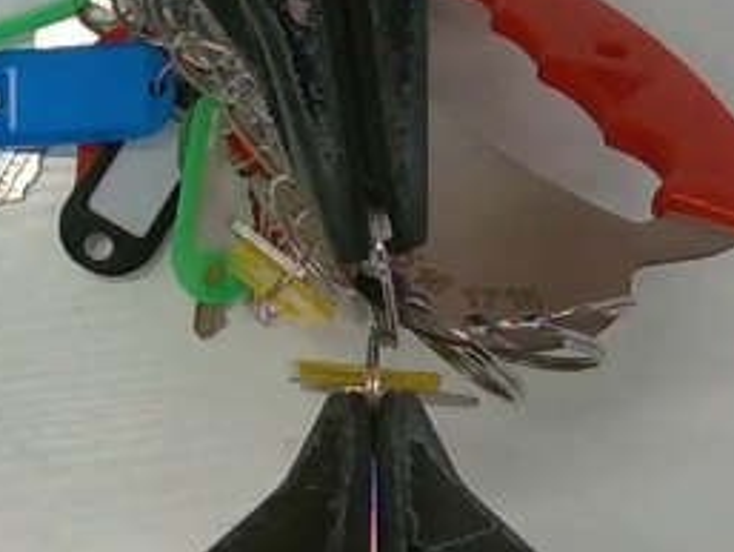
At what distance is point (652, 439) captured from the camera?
256 millimetres

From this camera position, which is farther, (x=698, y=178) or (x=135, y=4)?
(x=135, y=4)

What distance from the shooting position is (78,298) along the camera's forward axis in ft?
0.810

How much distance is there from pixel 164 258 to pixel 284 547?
164 mm

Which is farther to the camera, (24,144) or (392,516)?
(24,144)

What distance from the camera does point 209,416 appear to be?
0.811 ft

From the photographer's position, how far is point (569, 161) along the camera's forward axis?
0.260 m

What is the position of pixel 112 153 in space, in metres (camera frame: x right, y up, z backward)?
(-0.056, 0.027, -0.246)

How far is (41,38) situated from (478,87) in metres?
0.099

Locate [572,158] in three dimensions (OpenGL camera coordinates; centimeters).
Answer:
(4.8, 2.7, -26.0)

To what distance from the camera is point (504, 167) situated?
178 mm

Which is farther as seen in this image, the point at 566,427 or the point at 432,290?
the point at 566,427

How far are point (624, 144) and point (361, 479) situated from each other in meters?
0.100

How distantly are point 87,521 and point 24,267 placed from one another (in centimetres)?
5.7

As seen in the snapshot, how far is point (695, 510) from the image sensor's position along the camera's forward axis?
255 millimetres

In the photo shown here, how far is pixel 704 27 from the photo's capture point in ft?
0.871

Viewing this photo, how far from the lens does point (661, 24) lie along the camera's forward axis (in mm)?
265

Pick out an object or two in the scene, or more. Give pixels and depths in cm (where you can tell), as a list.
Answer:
- keys [35, 90]: 24.0 cm
- keyring [552, 358]
